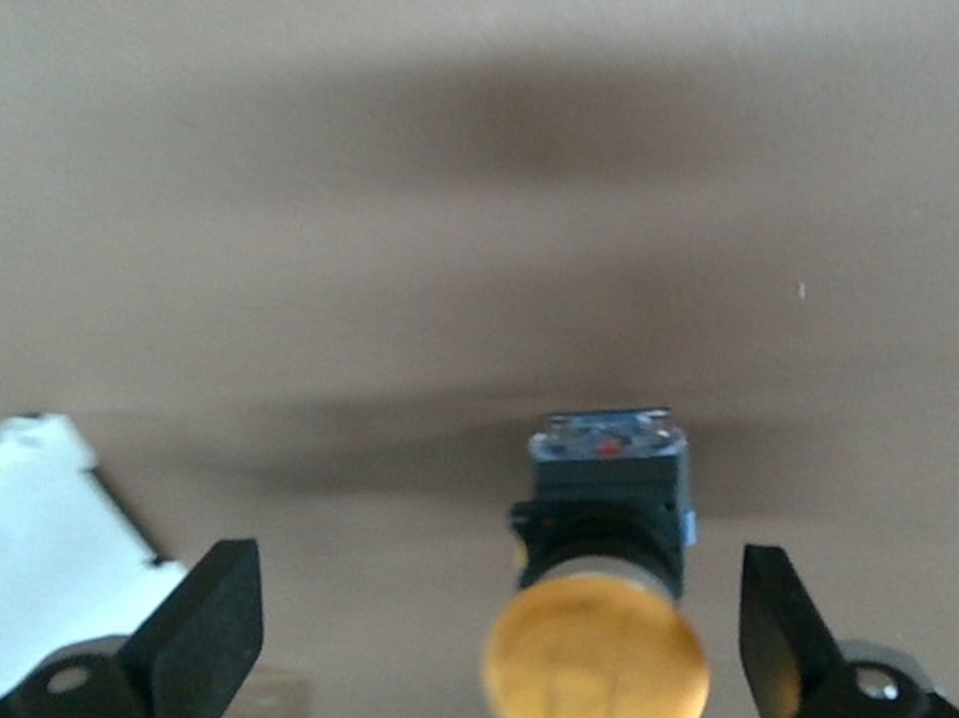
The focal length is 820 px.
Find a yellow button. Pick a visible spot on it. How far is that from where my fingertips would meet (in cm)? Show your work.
Where the fingertips would meet: pixel (509, 566), depth ~ 16.4 cm
Yellow button: pixel (592, 662), depth ~ 13.3 cm
Ahead = object depth - fingertip depth = 13.3 - 16.4 = -3.1 cm
Right of the fingertips ~ 1.6 cm
Down from the fingertips ~ 0.5 cm
Total distance = sqrt(ahead**2 + right**2 + down**2) = sqrt((-3.1)**2 + 1.6**2 + 0.5**2) = 3.5 cm
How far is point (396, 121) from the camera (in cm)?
18.9
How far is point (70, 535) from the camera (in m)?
0.197
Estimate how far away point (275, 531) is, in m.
0.219
